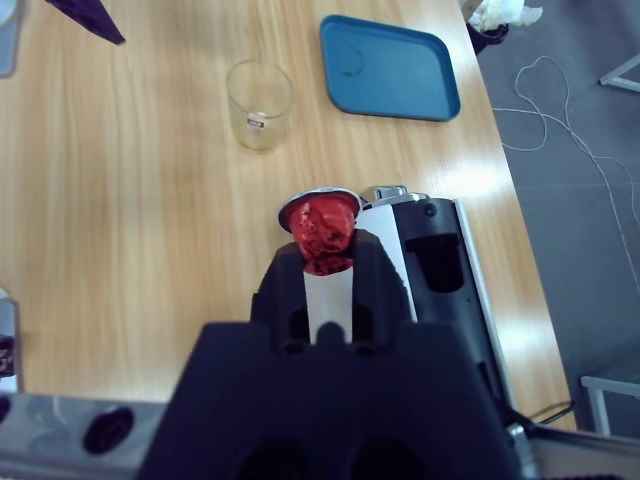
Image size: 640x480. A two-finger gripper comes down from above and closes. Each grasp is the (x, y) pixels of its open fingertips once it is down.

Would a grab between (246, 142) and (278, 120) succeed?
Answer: No

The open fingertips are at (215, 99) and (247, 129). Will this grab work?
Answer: No

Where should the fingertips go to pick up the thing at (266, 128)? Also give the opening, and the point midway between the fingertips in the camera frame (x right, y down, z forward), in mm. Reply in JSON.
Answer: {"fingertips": [[220, 102], [285, 139]], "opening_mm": 81, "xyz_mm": [-87, -154, 345]}

